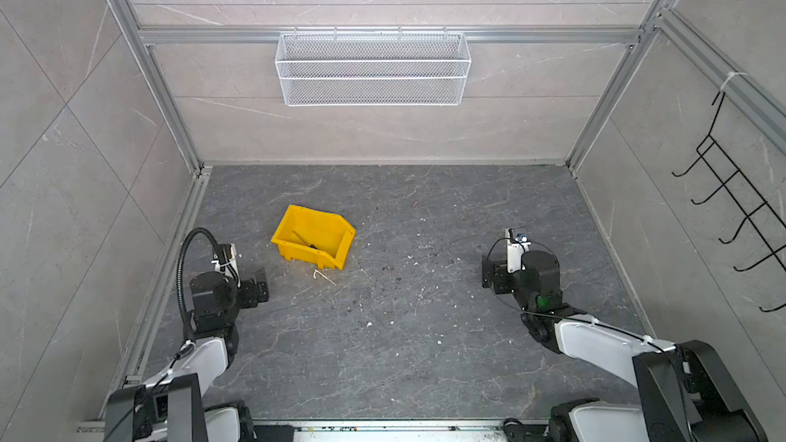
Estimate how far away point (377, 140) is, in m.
1.21
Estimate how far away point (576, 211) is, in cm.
112.8
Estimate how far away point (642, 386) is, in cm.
46.3
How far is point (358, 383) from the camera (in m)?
0.83
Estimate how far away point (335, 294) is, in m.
0.96
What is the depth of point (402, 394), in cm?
81.5
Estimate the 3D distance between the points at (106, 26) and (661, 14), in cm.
122.5
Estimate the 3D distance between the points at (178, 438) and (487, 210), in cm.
91.6
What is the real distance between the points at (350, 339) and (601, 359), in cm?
50.0
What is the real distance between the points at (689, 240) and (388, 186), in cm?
72.0
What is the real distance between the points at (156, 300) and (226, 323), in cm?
39.0
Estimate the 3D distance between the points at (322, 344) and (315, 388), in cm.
9.4
